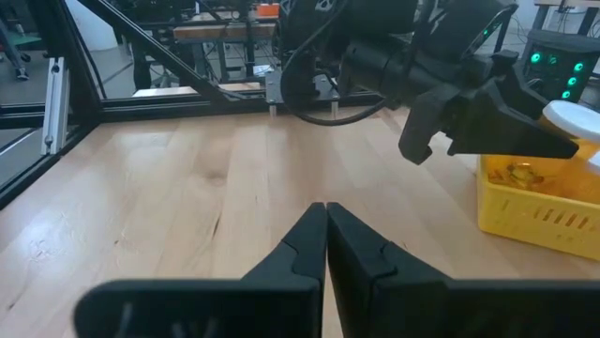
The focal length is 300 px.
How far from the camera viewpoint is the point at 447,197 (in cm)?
31.1

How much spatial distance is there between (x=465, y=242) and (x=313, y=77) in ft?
1.185

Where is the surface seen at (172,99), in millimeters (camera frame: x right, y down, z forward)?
(-230, -124, 543)

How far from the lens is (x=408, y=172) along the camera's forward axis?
354mm

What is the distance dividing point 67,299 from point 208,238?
0.355ft

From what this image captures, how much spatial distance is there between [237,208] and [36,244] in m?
0.181

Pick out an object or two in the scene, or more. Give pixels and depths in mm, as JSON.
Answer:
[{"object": "basket", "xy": [534, 211], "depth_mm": 228}]

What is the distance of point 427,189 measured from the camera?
325 millimetres

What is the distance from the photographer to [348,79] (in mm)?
318

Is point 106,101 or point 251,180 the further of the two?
point 106,101

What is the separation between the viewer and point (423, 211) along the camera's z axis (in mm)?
293

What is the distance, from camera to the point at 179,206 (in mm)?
310

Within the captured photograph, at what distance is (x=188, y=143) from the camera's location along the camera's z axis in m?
0.434

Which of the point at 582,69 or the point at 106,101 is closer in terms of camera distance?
the point at 106,101

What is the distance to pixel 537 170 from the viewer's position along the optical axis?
0.976 feet

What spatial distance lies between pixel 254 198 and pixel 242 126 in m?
0.197

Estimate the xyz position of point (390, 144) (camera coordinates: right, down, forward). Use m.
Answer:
(0.128, -0.032, 0.416)

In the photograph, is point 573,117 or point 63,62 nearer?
point 573,117
